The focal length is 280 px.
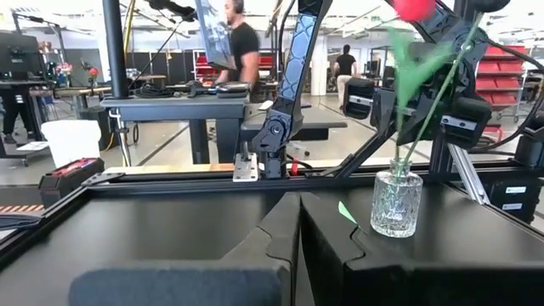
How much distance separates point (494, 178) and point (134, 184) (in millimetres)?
756

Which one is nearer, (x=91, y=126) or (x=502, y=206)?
(x=502, y=206)

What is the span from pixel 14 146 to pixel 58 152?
1.513 metres

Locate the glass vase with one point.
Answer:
(397, 202)

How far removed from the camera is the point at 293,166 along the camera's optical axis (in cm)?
61.2

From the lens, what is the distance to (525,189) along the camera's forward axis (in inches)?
23.50

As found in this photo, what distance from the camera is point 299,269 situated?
0.328m

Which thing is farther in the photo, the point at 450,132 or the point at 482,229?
the point at 482,229

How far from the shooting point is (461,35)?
0.383 m

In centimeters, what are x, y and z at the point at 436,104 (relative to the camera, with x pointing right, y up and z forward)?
(20.4, 6.5, 34.4)

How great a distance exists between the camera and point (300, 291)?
29.6cm

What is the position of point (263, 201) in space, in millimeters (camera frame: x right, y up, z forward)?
(-21, -83, 507)

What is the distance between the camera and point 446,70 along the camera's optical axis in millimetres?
360

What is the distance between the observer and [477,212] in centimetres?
45.9

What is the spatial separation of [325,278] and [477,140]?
374 millimetres

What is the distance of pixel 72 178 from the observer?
192.0cm

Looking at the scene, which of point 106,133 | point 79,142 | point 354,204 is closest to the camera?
point 354,204

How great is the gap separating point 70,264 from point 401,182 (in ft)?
1.476
